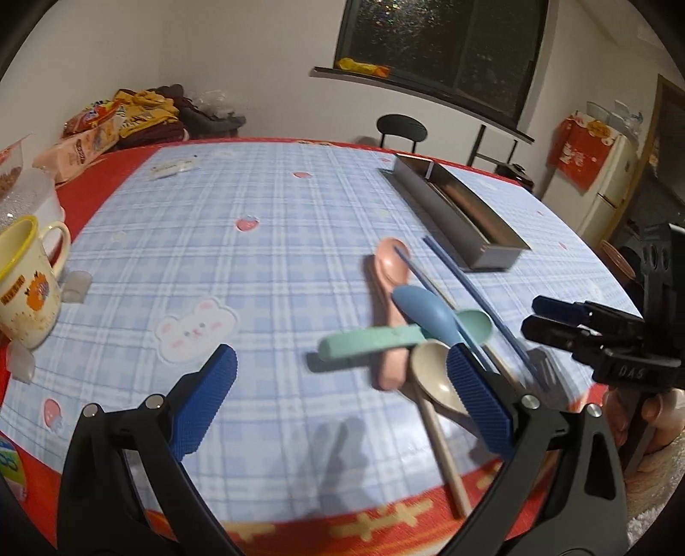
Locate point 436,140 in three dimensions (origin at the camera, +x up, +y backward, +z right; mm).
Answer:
(785, -1334, 552)

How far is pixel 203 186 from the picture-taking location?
32.2 cm

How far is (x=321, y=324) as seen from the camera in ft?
0.64

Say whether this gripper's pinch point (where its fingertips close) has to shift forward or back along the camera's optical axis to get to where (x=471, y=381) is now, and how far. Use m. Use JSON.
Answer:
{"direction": "back", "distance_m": 0.046}

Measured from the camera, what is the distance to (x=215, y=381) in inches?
3.44

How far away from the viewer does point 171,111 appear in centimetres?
62.2

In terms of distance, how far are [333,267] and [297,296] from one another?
0.163 feet

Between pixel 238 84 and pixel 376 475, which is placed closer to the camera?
pixel 376 475

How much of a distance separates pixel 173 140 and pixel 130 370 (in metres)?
0.74

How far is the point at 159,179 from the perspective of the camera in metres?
0.33

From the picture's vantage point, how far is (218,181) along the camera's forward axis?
340 millimetres

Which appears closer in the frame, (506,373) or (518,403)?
(518,403)

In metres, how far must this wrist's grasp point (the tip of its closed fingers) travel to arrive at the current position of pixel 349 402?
0.05

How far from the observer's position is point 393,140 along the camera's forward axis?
4.157ft

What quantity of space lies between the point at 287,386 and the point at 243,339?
0.05 meters

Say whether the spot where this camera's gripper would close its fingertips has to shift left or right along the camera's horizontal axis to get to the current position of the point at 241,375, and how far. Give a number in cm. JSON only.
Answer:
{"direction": "left", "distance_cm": 6.5}

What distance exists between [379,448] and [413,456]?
23 millimetres

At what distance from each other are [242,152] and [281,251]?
1.014 ft

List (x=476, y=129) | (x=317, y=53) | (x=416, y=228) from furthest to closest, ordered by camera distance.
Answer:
(x=476, y=129)
(x=317, y=53)
(x=416, y=228)

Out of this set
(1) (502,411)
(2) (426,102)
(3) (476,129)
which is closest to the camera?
(1) (502,411)

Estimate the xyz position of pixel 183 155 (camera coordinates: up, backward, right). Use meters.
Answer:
(0.229, -0.405, -0.306)

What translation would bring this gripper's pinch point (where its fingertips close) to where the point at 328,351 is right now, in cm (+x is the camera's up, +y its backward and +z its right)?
(-1.3, -2.9, -0.9)

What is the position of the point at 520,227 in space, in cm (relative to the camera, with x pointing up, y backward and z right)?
(9.2, -42.9, 35.1)

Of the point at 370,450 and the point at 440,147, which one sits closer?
the point at 370,450

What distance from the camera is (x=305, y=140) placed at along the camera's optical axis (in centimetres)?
54.8

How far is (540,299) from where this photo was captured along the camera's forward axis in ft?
0.63

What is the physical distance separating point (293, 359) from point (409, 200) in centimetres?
31.5
